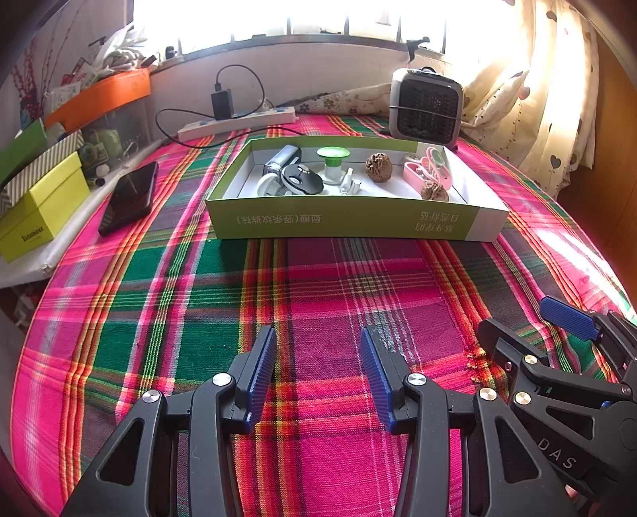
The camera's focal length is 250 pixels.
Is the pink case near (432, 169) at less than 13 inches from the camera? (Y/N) Y
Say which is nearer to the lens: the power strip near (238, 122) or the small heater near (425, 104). the small heater
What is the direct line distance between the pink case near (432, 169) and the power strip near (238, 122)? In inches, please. 15.4 inches
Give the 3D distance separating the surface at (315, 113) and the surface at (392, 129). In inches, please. 9.7 inches
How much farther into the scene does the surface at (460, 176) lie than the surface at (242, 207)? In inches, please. 2.7 inches
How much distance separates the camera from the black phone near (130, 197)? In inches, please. 9.1 inches
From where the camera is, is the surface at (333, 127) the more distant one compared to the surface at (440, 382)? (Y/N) Y
